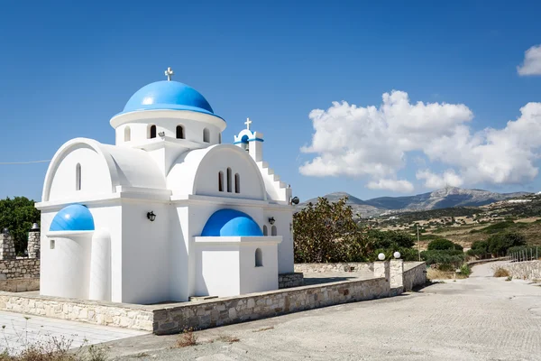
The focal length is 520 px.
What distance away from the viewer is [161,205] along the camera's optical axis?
602 inches

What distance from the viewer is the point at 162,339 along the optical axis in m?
9.70

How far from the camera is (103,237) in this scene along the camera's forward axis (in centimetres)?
1422

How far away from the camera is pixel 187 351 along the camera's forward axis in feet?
28.5

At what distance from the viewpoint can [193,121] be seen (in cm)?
1778

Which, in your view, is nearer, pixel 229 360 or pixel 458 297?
pixel 229 360

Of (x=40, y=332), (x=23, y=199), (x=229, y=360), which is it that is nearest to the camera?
(x=229, y=360)

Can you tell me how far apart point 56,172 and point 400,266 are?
487 inches

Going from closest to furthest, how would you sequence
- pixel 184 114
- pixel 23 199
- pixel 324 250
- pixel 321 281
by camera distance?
1. pixel 184 114
2. pixel 321 281
3. pixel 324 250
4. pixel 23 199

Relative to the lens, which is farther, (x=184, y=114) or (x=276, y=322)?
(x=184, y=114)

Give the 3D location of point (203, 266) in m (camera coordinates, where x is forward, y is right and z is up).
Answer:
(15.06, -1.94, -2.48)

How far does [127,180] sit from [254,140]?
756 cm

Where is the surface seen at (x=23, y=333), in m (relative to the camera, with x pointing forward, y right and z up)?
(10.49, -4.96, -3.07)

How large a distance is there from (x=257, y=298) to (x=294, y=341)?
2.92 meters

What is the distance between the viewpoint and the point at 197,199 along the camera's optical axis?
15.3 metres

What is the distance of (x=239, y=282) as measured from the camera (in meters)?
14.6

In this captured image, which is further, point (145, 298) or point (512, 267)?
point (512, 267)

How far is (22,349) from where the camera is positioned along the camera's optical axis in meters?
8.85

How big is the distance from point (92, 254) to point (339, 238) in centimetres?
1765

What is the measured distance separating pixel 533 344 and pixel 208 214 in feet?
30.8

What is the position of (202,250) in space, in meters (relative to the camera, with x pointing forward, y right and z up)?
(15.13, -1.97, -2.03)

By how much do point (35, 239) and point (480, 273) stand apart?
1069 inches

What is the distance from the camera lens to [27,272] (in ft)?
61.7
